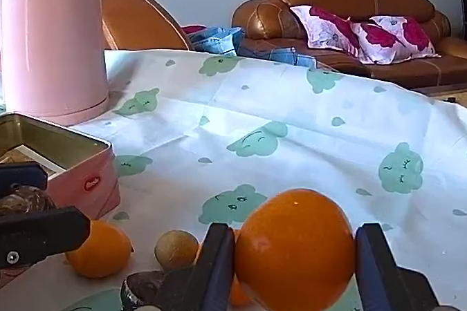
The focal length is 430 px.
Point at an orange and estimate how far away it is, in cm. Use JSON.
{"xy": [295, 247], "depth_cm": 11.1}
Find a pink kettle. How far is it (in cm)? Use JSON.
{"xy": [50, 59], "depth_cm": 41.4}
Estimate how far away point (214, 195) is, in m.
0.33
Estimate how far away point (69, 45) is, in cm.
42.3
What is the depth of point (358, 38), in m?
2.66
